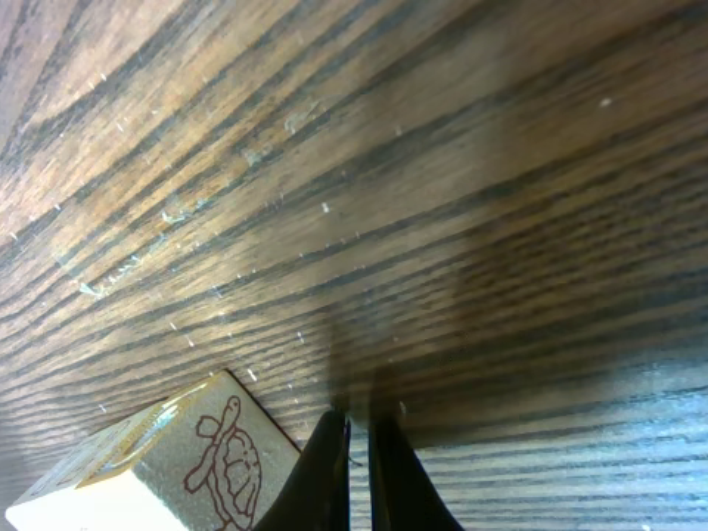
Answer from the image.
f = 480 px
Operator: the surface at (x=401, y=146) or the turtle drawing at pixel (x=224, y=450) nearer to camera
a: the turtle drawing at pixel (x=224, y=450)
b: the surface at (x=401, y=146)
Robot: b
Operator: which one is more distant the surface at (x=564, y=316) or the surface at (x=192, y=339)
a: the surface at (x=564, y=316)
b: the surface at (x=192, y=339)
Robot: b
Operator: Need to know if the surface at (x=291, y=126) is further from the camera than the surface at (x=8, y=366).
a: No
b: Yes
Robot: a
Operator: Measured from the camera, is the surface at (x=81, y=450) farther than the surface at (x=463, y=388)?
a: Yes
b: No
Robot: a
